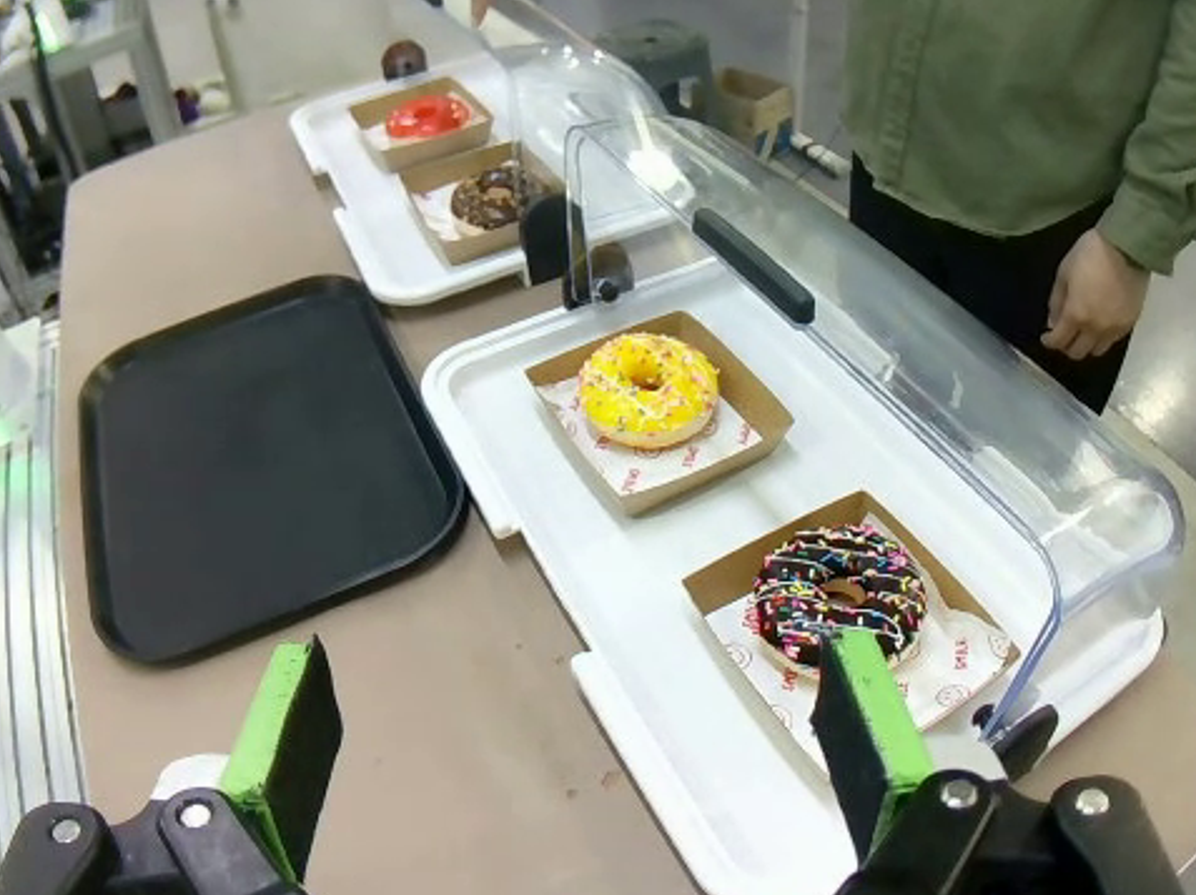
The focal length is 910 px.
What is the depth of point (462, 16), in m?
0.743
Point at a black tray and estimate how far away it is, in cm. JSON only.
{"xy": [267, 470], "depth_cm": 60.9}
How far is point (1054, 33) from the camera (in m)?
0.572
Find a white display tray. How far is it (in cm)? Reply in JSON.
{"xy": [745, 808], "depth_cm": 41.1}
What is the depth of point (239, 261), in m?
0.815
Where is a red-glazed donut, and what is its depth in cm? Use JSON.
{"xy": [435, 114], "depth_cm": 94.2}
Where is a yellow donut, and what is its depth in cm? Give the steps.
Position in the image: (650, 389)
Opposite edges: (580, 391), (718, 391)
Apparent span = 718 − 580 = 138 px
Physical span ≈ 9.2 cm
Distance = focal length × physical span ÷ apparent span = 910 × 9.2 ÷ 138 = 60.7 cm
